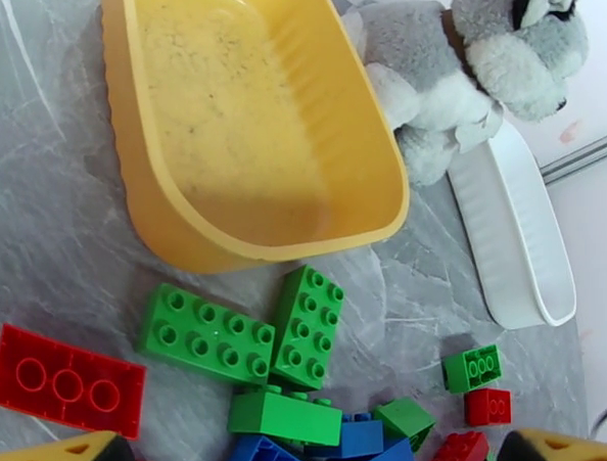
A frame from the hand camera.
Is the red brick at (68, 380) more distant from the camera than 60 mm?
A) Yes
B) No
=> A
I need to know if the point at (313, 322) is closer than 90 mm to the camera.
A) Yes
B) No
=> B
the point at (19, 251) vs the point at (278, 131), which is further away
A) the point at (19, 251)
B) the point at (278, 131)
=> B
